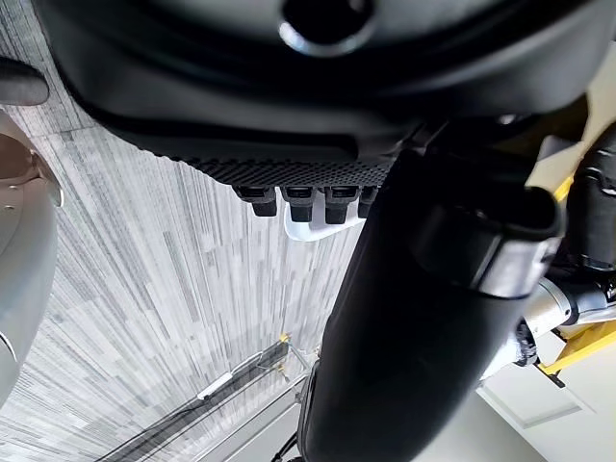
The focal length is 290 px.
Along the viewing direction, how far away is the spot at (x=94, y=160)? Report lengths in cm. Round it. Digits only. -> 59
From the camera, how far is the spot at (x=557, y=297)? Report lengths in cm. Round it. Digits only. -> 27
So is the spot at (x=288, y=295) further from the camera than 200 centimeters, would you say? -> nope
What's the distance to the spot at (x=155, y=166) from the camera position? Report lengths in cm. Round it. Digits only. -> 68
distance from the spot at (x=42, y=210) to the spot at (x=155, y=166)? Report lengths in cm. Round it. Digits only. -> 48
